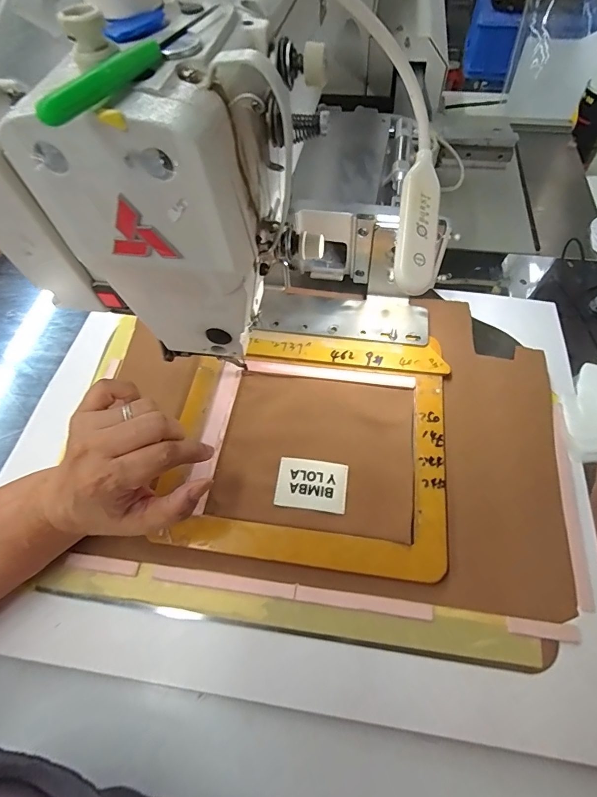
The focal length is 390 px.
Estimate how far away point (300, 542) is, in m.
0.34
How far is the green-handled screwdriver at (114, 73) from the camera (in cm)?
16.3
